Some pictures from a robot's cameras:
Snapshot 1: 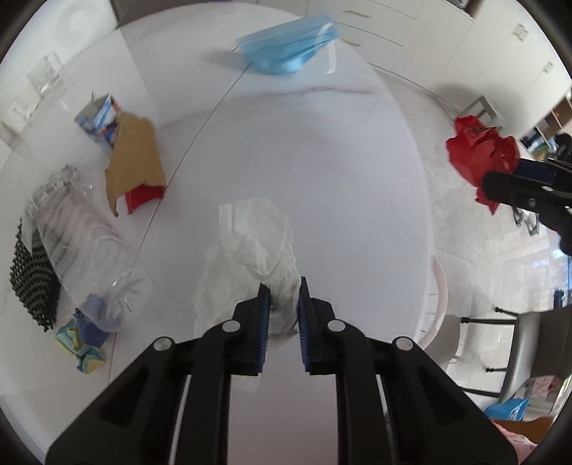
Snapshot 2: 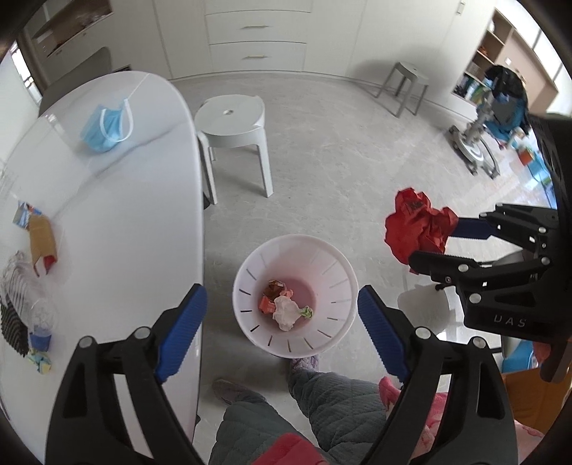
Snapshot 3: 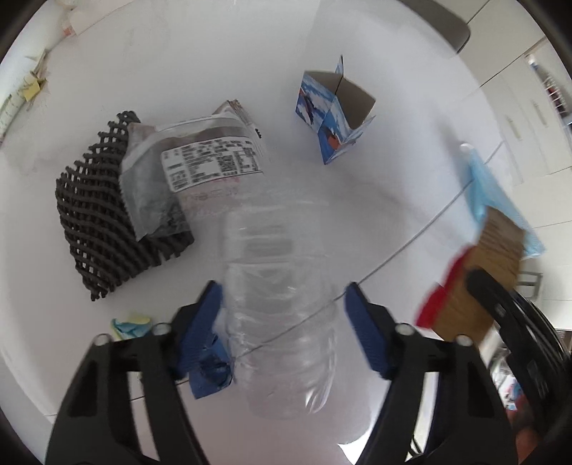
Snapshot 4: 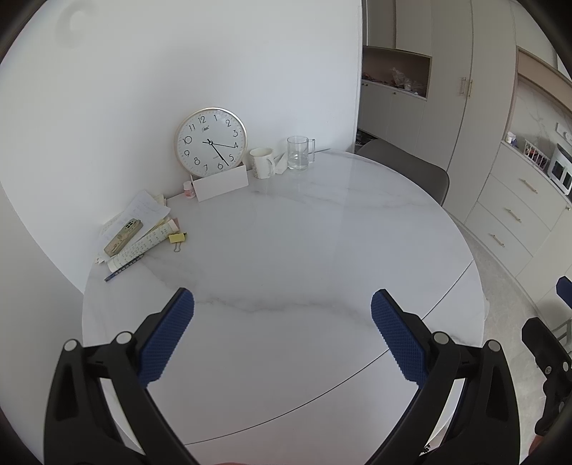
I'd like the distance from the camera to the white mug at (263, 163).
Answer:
749 millimeters
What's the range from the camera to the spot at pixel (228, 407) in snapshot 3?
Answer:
127 millimeters
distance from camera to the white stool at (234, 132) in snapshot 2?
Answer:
682 millimeters
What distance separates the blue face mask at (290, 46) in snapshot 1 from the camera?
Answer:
163 millimeters
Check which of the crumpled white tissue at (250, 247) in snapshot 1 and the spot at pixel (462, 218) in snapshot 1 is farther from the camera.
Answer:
the spot at pixel (462, 218) in snapshot 1
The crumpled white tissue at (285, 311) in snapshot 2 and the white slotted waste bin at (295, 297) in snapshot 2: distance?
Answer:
59 millimeters
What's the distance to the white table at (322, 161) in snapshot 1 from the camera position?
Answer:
182 millimeters
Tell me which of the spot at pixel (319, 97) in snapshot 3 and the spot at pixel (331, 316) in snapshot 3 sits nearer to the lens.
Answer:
the spot at pixel (319, 97) in snapshot 3
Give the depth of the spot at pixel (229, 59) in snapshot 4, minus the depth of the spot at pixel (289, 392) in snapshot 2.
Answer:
-214 millimeters
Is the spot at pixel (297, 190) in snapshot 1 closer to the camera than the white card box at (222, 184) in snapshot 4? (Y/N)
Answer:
Y
